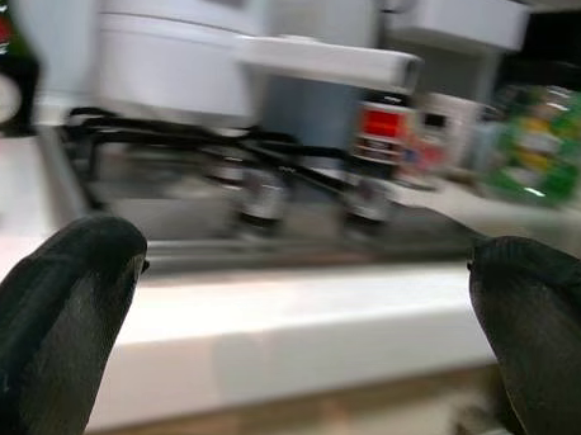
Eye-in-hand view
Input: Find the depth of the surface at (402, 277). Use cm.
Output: approximately 29.4 centimeters
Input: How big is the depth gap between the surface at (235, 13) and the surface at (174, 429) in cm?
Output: approximately 26.7 centimeters
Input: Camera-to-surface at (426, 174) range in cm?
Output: approximately 62.3 centimeters
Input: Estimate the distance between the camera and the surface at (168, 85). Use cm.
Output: approximately 47.7 centimeters
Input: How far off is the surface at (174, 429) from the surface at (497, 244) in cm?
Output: approximately 17.0 centimeters
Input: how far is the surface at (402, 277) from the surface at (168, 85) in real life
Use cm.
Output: approximately 30.2 centimeters
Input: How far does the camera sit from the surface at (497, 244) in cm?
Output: approximately 9.8 centimeters
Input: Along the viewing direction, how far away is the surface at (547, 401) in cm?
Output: approximately 8.1 centimeters
